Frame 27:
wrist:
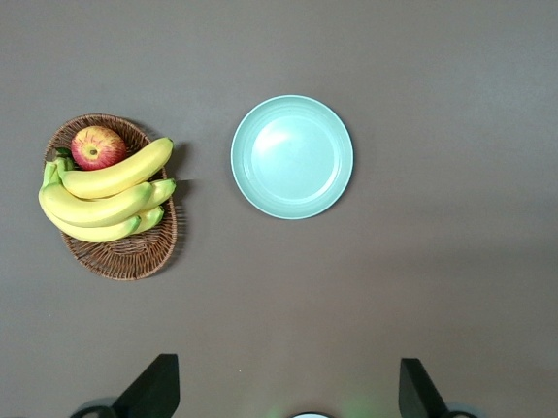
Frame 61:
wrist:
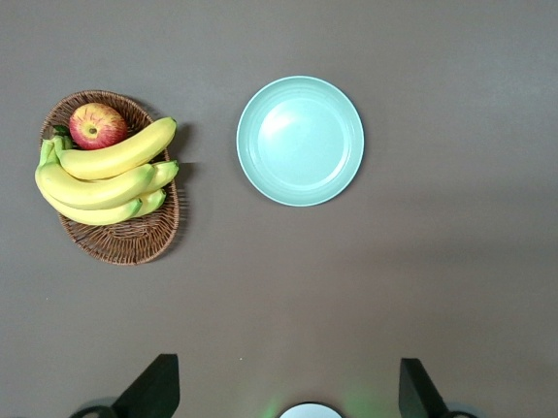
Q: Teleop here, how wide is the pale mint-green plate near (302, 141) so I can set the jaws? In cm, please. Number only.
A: 19.9
